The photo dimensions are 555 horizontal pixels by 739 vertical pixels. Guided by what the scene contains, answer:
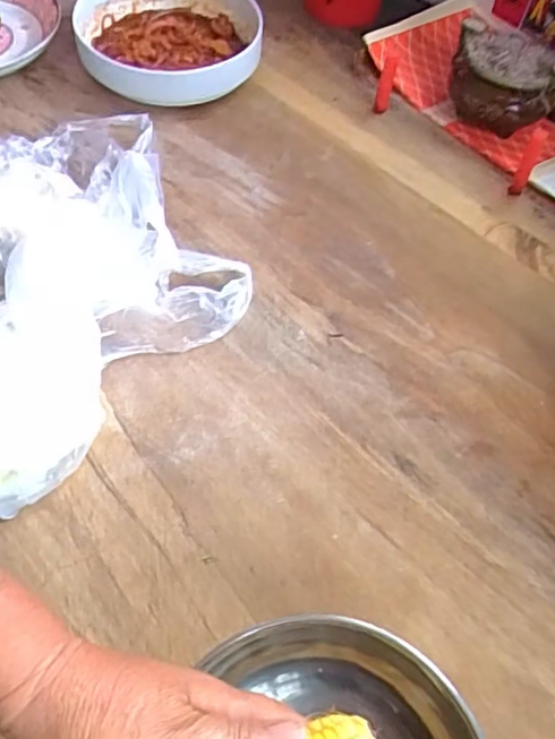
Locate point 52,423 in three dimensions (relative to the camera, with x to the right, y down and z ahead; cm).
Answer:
(-16.6, 4.0, 46.9)

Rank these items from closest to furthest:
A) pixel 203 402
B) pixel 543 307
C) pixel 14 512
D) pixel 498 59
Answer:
pixel 14 512, pixel 203 402, pixel 543 307, pixel 498 59

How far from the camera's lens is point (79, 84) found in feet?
2.317

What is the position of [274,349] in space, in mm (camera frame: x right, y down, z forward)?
(-2, -17, 539)

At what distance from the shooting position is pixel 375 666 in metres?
0.354

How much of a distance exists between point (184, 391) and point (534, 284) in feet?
1.131

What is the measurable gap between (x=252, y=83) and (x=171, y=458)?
1.518 feet

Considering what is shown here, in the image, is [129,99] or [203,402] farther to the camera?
[129,99]

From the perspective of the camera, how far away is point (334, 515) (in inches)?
18.38

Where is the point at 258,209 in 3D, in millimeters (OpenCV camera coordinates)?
(-18, -158, 628)

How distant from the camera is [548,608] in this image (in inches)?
17.27

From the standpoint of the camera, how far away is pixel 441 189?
0.659 meters

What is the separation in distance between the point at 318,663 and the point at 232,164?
1.591 ft

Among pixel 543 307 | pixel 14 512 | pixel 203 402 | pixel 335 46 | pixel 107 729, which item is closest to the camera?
pixel 107 729

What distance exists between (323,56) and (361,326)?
41.4 centimetres

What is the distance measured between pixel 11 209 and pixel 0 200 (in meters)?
0.019

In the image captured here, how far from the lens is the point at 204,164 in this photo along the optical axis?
25.66 inches

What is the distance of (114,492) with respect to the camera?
47.3 cm

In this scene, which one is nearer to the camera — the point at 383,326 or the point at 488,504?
the point at 488,504

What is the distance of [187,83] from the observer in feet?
2.193

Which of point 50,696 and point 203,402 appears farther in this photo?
point 203,402

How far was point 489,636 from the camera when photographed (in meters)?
0.429

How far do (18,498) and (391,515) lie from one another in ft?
0.884
